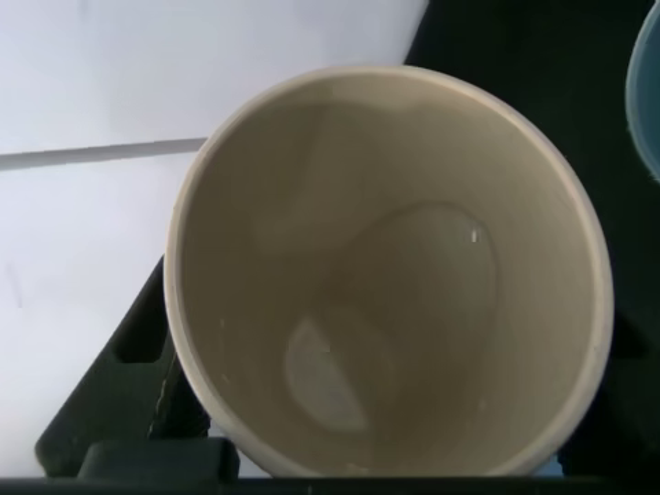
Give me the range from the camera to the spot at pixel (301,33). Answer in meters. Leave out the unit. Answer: 0.236
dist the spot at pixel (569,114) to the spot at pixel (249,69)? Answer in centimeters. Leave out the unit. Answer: 16.1
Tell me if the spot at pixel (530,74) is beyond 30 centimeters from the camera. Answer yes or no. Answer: No.
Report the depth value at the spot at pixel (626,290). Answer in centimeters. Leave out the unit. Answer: 21.2
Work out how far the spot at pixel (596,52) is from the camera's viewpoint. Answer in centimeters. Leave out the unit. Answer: 19.6
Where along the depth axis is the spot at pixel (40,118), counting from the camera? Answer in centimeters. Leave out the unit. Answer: 21.0
